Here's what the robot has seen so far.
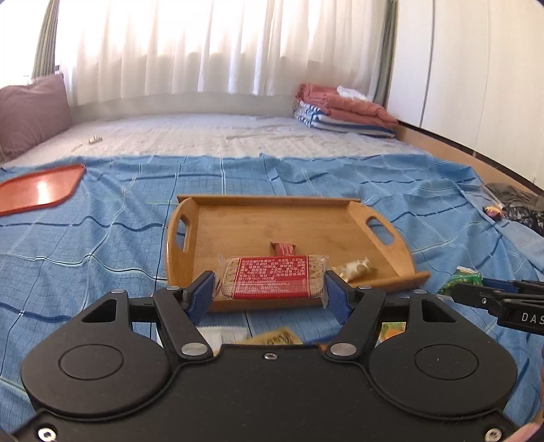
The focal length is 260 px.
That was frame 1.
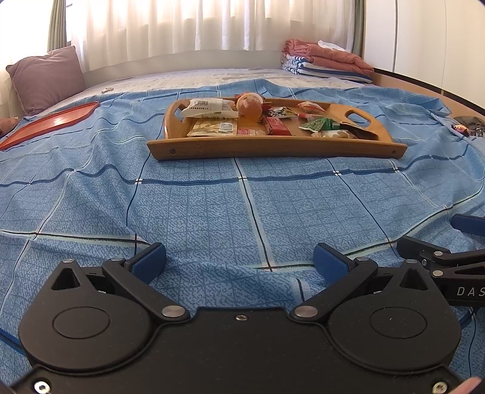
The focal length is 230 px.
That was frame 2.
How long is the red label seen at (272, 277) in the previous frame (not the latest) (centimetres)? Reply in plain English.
The physical length of the red label seen at (272, 277) in the previous frame (not the latest) comes to roughly 4.5 cm.
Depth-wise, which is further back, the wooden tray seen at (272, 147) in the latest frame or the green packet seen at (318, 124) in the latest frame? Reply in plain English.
Of the wooden tray seen at (272, 147) in the latest frame and the green packet seen at (318, 124) in the latest frame, the camera is farther from the green packet.
